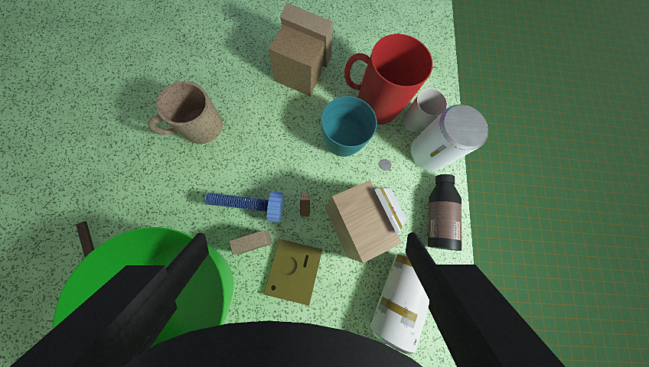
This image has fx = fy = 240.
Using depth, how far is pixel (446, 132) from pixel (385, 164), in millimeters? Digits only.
122

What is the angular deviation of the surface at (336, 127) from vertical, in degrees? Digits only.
90

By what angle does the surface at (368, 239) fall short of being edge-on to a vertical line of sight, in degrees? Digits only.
90

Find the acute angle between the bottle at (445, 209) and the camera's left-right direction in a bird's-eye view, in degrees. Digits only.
82

